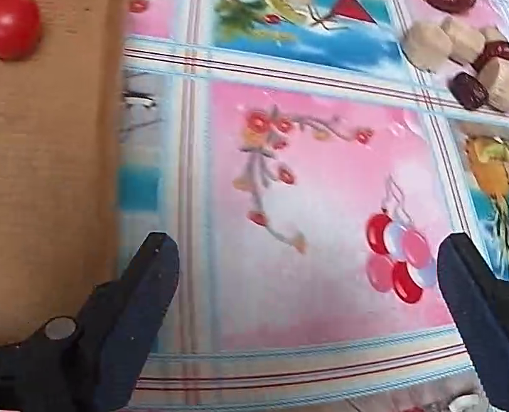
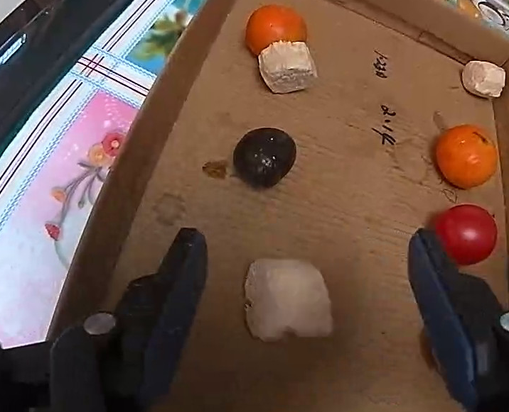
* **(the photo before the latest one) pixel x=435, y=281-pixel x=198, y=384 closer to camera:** pixel x=198, y=384
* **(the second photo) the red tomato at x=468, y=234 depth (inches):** 7
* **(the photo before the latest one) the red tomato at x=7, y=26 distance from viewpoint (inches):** 6
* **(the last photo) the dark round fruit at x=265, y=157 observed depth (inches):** 7
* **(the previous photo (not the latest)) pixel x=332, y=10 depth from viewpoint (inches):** 10
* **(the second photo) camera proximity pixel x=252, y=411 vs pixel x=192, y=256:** pixel x=192, y=256
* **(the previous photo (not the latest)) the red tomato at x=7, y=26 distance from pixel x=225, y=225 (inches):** 5
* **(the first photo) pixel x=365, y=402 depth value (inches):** 6
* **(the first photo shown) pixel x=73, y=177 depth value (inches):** 7
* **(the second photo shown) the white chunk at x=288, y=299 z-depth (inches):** 6
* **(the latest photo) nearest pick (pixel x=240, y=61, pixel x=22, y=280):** pixel x=22, y=280
